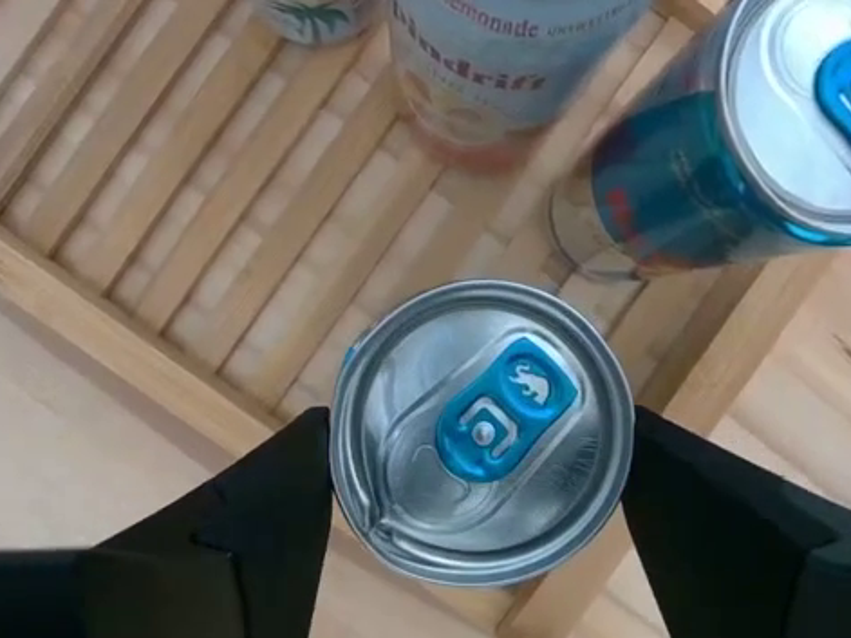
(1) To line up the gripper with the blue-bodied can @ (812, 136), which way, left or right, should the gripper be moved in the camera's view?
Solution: right
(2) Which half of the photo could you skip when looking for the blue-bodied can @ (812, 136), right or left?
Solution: left
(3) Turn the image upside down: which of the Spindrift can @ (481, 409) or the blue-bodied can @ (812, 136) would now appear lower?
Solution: the blue-bodied can
